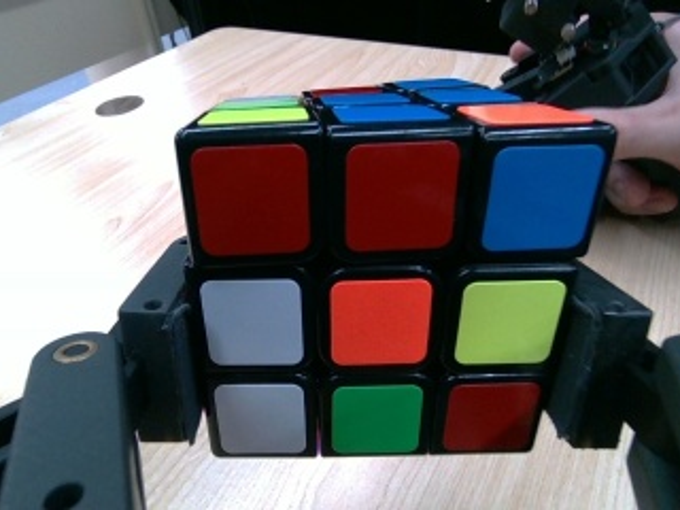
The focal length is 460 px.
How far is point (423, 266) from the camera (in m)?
0.07
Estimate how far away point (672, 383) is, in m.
0.06
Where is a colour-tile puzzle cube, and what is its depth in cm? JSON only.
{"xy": [392, 200], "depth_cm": 7.0}
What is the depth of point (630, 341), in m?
0.07
